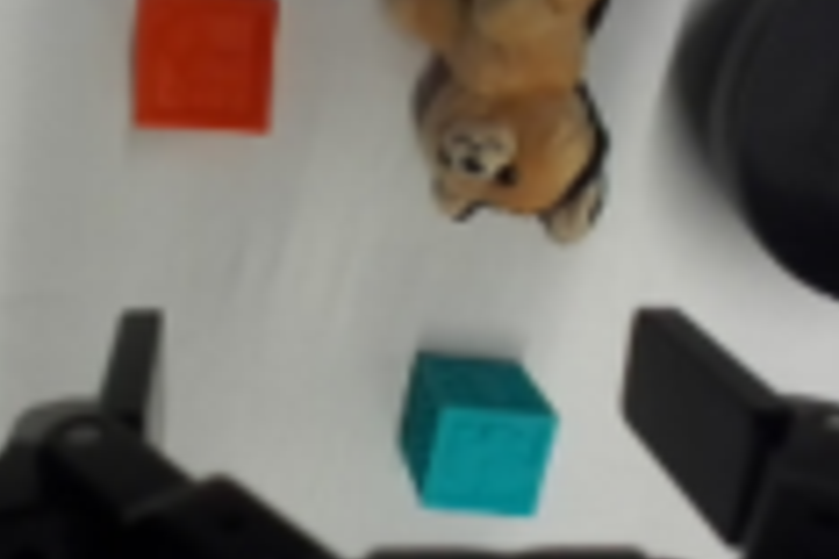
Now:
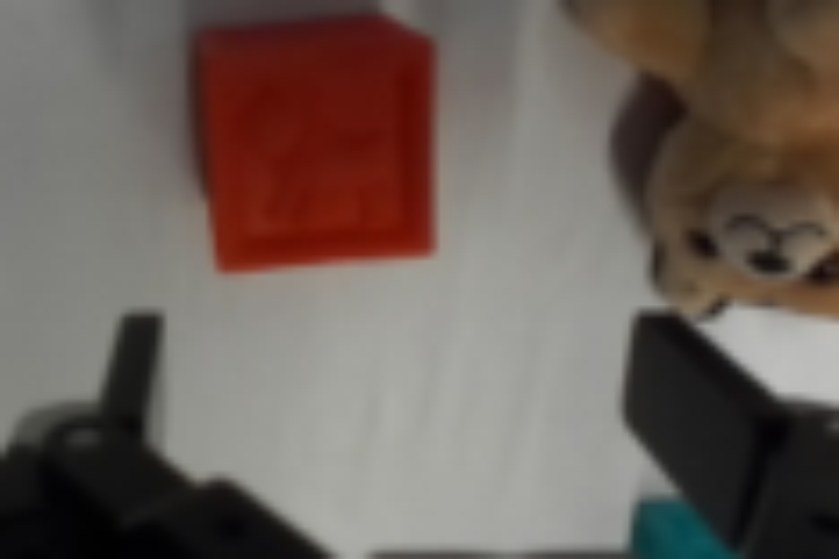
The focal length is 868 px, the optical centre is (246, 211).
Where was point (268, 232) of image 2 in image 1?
[168, 106]
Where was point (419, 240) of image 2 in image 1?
[259, 122]
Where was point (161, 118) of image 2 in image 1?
[117, 35]
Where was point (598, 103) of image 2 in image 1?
[406, 66]
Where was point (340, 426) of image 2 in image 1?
[215, 267]
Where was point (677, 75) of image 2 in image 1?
[447, 52]
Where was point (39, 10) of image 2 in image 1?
out of view
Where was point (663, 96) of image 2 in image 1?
[449, 67]
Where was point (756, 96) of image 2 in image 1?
[477, 62]
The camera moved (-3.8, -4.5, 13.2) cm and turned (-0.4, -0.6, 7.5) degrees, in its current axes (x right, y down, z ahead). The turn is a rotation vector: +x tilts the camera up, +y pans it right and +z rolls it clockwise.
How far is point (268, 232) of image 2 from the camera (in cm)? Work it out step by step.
Match in image 1: (168, 106)
Lens distortion: small
With the camera's turn undone = (168, 106) rotated by (0.4, 0.6, -7.5) degrees = (164, 110)
Shift in y = 110 − 232 = -122 px
Pixels from centre = 110 − 211 = -101 px
Depth = (focal length × move down − pixels from centre × move ahead) / shift = (868 × (-4.5) − (-101) × 13.2) / (-122) = (-3906 − (-1333.2)) / (-122) = -2572.8 / (-122) = 21.1 cm
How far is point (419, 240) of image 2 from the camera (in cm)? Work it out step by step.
Match in image 1: (259, 122)
Lens distortion: small
With the camera's turn undone = (259, 122) rotated by (0.4, 0.6, -7.5) degrees = (256, 114)
Shift in x = 256 − 419 = -163 px
Pixels from centre = 256 − 246 = 10 px
Depth = (focal length × move right − pixels from centre × move ahead) / shift = (868 × (-3.8) − 10 × 13.2) / (-163) = (-3298.4 − 132) / (-163) = -3430.4 / (-163) = 21.0 cm
